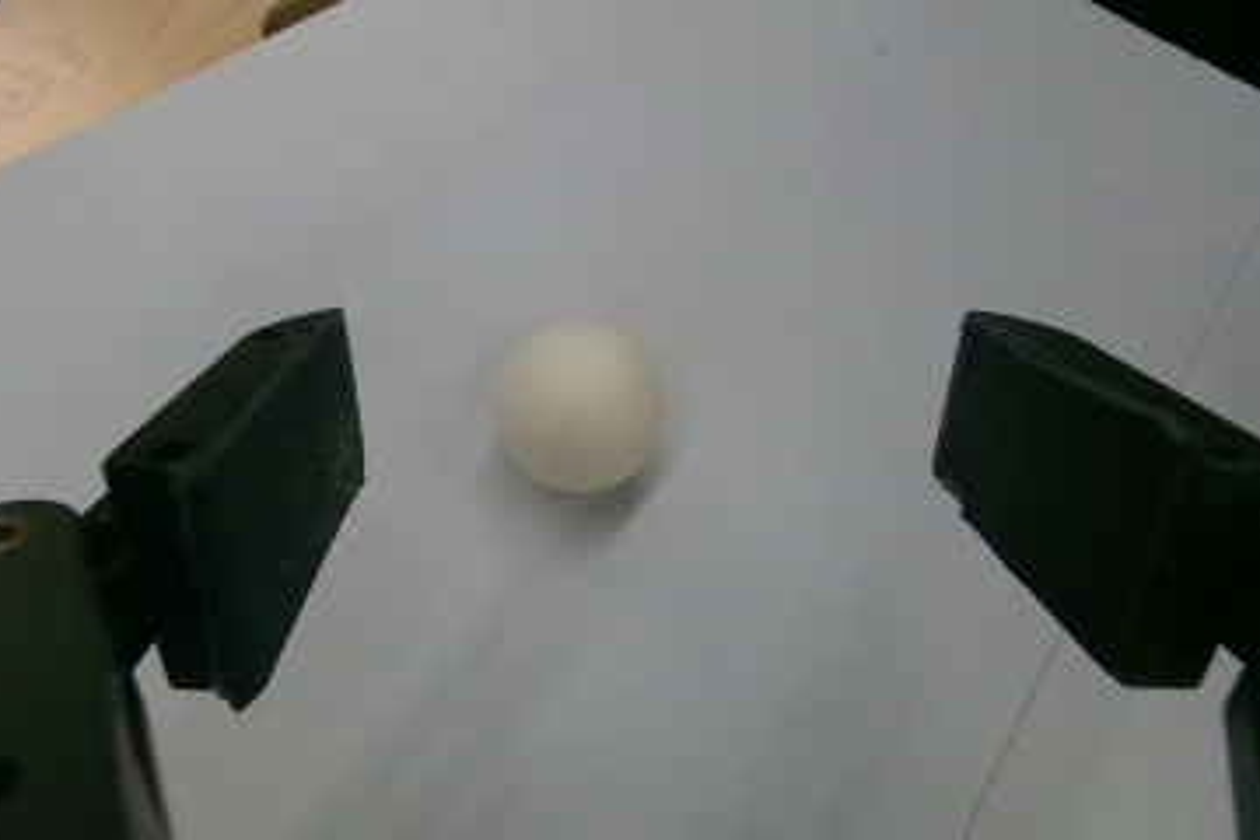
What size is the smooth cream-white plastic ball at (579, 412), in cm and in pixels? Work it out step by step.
Actual size ≈ 3.8 cm
Edge pixels: (579, 320), (579, 491)
Apparent size = 491 - 320 = 171 px
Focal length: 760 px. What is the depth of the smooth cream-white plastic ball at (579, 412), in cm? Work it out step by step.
Distance = focal length * actual size / apparent size = 760 * 3.8 / 171 = 16.9 cm
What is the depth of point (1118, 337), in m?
0.243
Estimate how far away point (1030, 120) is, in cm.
29.3
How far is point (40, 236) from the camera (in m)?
0.204
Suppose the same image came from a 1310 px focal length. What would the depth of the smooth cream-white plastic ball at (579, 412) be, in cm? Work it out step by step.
Distance = focal length * actual size / apparent size = 1310 * 3.8 / 171 = 29.1 cm
